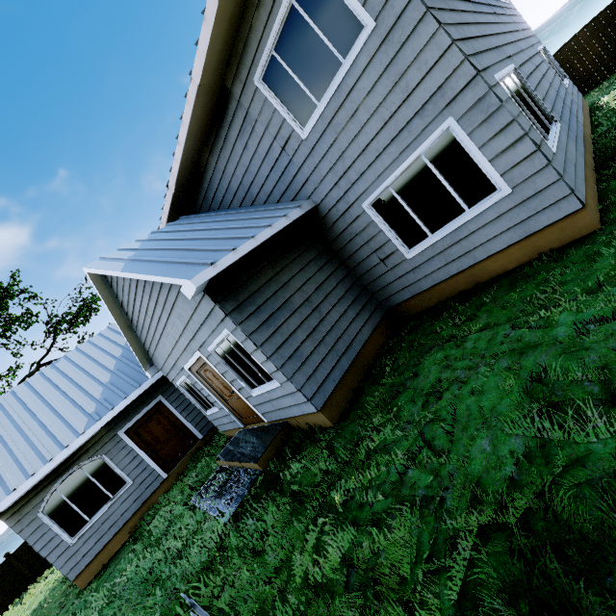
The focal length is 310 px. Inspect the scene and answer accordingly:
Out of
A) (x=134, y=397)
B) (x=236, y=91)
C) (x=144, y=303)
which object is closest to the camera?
(x=236, y=91)

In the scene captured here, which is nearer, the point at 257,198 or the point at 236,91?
the point at 236,91

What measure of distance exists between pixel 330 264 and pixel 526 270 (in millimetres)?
3512

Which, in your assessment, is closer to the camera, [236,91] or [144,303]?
[236,91]

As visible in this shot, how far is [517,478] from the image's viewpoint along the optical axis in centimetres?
246

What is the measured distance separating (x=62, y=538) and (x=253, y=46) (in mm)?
13158

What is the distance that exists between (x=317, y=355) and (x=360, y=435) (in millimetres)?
1560

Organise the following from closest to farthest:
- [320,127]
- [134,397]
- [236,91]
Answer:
[320,127] → [236,91] → [134,397]

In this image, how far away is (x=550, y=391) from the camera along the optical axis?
9.36 ft

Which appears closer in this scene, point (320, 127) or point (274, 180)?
point (320, 127)

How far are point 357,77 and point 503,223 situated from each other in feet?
10.4

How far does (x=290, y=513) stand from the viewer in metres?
4.58

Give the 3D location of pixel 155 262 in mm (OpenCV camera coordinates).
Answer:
(-2829, -848, 5711)

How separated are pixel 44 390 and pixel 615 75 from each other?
23.6 meters

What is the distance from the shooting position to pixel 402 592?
2.38m

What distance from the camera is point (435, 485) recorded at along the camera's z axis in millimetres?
2977

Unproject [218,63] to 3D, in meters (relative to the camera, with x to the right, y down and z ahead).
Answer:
(-1.61, -4.43, 5.57)

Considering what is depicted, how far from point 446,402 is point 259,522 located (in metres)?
3.25

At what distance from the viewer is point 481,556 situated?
2.16 meters

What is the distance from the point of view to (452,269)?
5.66m

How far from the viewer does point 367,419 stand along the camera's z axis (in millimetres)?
4602

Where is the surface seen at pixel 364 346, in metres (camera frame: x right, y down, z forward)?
(1.16, 0.79, 6.36)

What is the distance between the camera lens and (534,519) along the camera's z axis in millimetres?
2162
